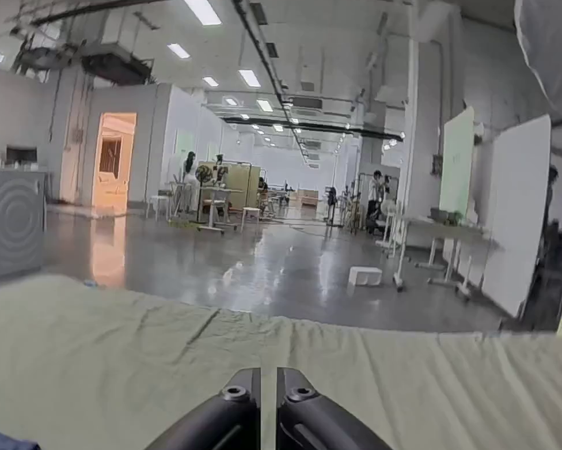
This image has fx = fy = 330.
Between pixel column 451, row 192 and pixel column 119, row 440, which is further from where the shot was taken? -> Pixel column 451, row 192 is farther.
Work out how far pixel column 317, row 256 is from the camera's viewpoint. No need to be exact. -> The camera is 457 cm from pixel column 317, row 256.
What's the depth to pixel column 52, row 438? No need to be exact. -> Approximately 33 cm.
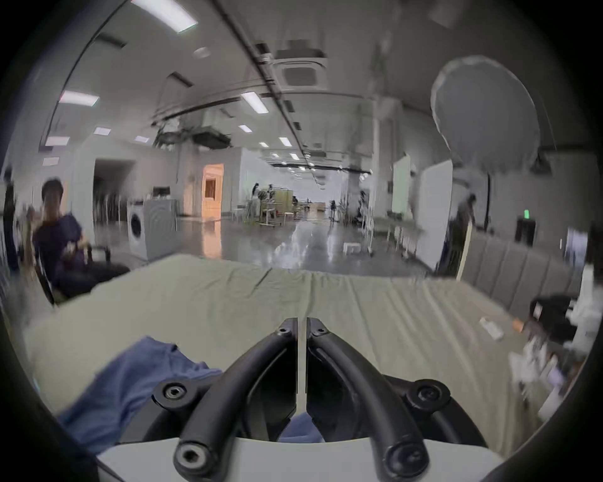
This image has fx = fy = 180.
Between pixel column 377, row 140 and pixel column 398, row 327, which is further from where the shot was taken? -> Pixel column 377, row 140 is farther.
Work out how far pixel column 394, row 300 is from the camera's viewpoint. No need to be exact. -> The camera is 71 cm from pixel column 394, row 300.
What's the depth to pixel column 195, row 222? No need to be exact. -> Approximately 543 cm.
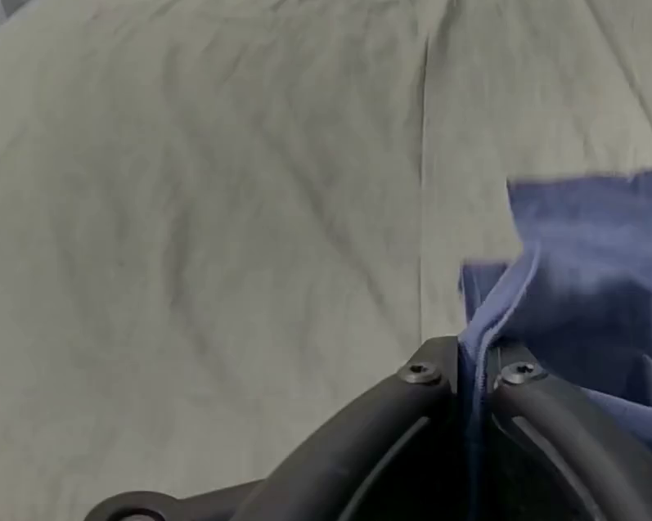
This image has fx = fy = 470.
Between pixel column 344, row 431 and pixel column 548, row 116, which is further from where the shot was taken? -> Pixel column 548, row 116 is farther.
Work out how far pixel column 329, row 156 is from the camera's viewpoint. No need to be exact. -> The camera is 39 cm from pixel column 329, row 156.
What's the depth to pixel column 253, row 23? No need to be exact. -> Approximately 55 cm.
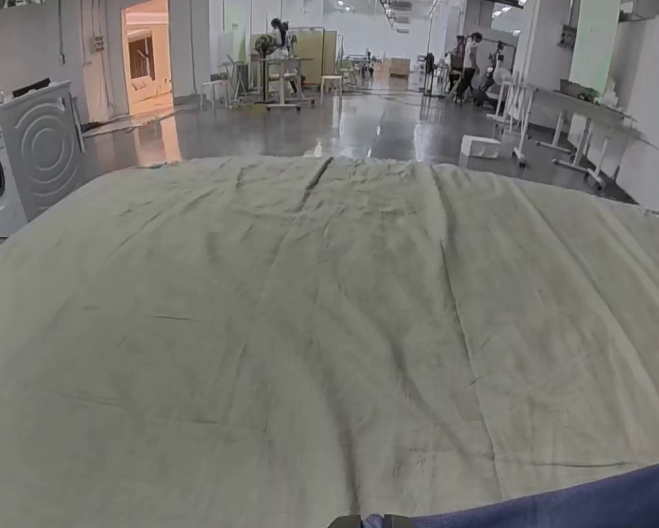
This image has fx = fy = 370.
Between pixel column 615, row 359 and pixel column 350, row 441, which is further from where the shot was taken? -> Pixel column 615, row 359 is farther.
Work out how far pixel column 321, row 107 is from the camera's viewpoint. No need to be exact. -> The camera is 515 cm from pixel column 321, row 107.
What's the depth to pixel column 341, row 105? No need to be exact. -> Approximately 526 cm.
